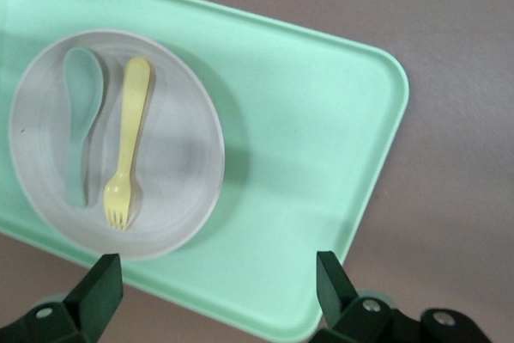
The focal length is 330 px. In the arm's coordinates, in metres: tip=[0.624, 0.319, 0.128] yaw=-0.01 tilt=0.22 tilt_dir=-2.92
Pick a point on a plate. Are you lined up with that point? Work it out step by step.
Plate: at (179, 164)
Spot straight below the gripper: (258, 184)
Error right in the image ≈ -0.069 m
Error up in the image ≈ 0.015 m
Image right, in the arm's axes = (cos(yaw), sin(yaw)) = (cos(-0.01), sin(-0.01)) = (1.000, -0.010)
Image up, in the arm's axes = (-sin(yaw), cos(yaw)) = (0.010, 1.000)
Move = error right × image right + error up × image up = -0.069 × (1.000, -0.010) + 0.015 × (0.010, 1.000) = (-0.069, 0.016) m
Goal = tip + move = (0.624, 0.319) + (-0.069, 0.016) = (0.555, 0.335) m
Length of the move = √((-0.069)² + 0.016²) = 0.071 m
Lined up (within 0.02 m)? 0.071 ≥ 0.02, so no
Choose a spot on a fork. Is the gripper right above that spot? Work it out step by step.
Fork: at (117, 190)
Spot straight below the gripper: (258, 184)
Error right in the image ≈ -0.125 m
Error up in the image ≈ -0.008 m
Image right, in the arm's axes = (cos(yaw), sin(yaw)) = (cos(-0.01), sin(-0.01)) = (1.000, -0.010)
Image up, in the arm's axes = (-sin(yaw), cos(yaw)) = (0.010, 1.000)
Move = error right × image right + error up × image up = -0.125 × (1.000, -0.010) + (-0.008) × (0.010, 1.000) = (-0.125, -0.007) m
Goal = tip + move = (0.624, 0.319) + (-0.125, -0.007) = (0.499, 0.312) m
Length of the move = √((-0.125)² + (-0.007)²) = 0.125 m
Lined up (within 0.02 m)? 0.125 ≥ 0.02, so no
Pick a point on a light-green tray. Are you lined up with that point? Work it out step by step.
Light-green tray: at (311, 102)
Spot straight below the gripper: (258, 184)
Error right in the image ≈ 0.042 m
Error up in the image ≈ 0.069 m
Image right, in the arm's axes = (cos(yaw), sin(yaw)) = (cos(-0.01), sin(-0.01)) = (1.000, -0.010)
Image up, in the arm's axes = (-sin(yaw), cos(yaw)) = (0.010, 1.000)
Move = error right × image right + error up × image up = 0.042 × (1.000, -0.010) + 0.069 × (0.010, 1.000) = (0.043, 0.069) m
Goal = tip + move = (0.624, 0.319) + (0.043, 0.069) = (0.667, 0.388) m
Length of the move = √(0.043² + 0.069²) = 0.081 m
Lined up (within 0.02 m)? 0.081 ≥ 0.02, so no
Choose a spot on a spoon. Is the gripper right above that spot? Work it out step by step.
Spoon: at (83, 80)
Spot straight below the gripper: (258, 184)
Error right in the image ≈ -0.144 m
Error up in the image ≈ 0.089 m
Image right, in the arm's axes = (cos(yaw), sin(yaw)) = (cos(-0.01), sin(-0.01)) = (1.000, -0.010)
Image up, in the arm's axes = (-sin(yaw), cos(yaw)) = (0.010, 1.000)
Move = error right × image right + error up × image up = -0.144 × (1.000, -0.010) + 0.089 × (0.010, 1.000) = (-0.143, 0.090) m
Goal = tip + move = (0.624, 0.319) + (-0.143, 0.090) = (0.481, 0.409) m
Length of the move = √((-0.143)² + 0.090²) = 0.169 m
Lined up (within 0.02 m)? 0.169 ≥ 0.02, so no
